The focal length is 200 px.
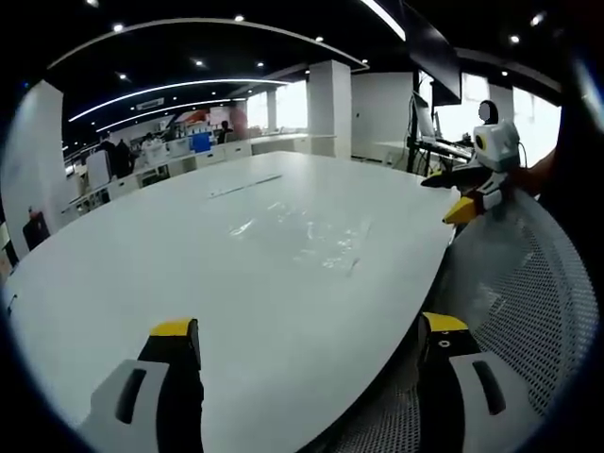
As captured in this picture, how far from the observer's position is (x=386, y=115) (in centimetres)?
378.4

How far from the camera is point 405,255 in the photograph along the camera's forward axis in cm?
30.0

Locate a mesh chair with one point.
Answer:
(528, 283)

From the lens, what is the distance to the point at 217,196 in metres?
0.58

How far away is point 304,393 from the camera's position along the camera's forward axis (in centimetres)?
13.1

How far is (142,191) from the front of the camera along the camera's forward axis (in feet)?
2.54

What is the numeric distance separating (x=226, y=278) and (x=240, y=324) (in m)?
0.09

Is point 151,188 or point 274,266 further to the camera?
point 151,188

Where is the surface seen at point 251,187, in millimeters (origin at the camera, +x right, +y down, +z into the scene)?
(-184, -132, 639)

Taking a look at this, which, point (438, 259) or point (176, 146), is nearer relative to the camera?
point (438, 259)

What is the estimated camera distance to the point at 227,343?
0.573 ft

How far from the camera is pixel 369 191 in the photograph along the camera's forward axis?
581 mm

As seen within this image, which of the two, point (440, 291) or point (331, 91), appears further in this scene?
point (331, 91)

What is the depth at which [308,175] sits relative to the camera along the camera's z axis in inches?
29.70

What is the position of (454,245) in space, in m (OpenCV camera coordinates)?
(0.272, 0.034, 0.294)

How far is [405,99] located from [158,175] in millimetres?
5245

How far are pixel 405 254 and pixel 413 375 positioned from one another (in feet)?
0.67

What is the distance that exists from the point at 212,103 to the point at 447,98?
6.42 m
